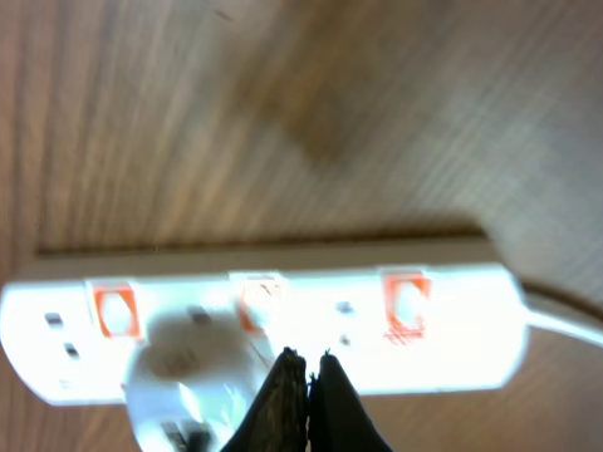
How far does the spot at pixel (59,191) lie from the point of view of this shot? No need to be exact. 0.15 metres
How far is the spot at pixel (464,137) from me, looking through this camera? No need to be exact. 0.14 metres
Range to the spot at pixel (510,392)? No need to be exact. 0.23 metres
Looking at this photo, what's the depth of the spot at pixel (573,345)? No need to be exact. 0.20 metres
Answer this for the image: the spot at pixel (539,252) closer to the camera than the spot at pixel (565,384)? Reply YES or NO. YES
